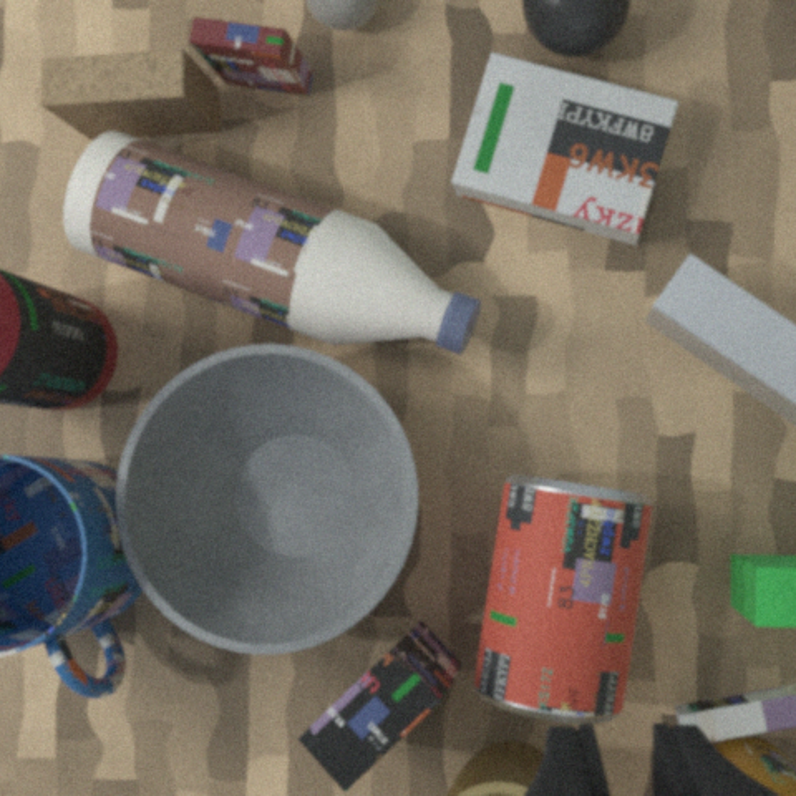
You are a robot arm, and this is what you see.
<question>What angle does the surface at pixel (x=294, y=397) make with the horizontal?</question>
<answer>50°.</answer>
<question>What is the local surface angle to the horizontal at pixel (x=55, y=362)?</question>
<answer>90°.</answer>
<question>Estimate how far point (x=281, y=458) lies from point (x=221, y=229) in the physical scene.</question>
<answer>0.129 meters.</answer>
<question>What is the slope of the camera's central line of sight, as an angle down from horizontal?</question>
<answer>80°.</answer>
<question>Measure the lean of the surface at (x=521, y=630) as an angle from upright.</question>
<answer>63°.</answer>
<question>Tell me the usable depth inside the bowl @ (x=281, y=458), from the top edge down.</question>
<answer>0.058 meters.</answer>
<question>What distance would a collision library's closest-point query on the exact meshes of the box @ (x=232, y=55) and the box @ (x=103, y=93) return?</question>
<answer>0.004 meters.</answer>
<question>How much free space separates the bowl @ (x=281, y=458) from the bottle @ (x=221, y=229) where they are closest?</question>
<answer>0.013 meters.</answer>
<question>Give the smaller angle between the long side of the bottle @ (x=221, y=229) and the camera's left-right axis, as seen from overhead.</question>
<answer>21°.</answer>
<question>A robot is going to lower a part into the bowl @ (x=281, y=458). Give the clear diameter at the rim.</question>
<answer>0.141 meters.</answer>
